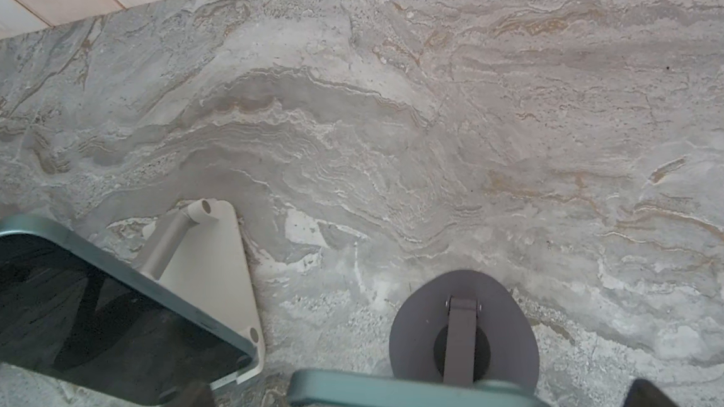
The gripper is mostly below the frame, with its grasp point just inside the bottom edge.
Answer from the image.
Determine how far the end effector tips are from the phone at pixel <365, 398>.
Answer:
1.7 cm
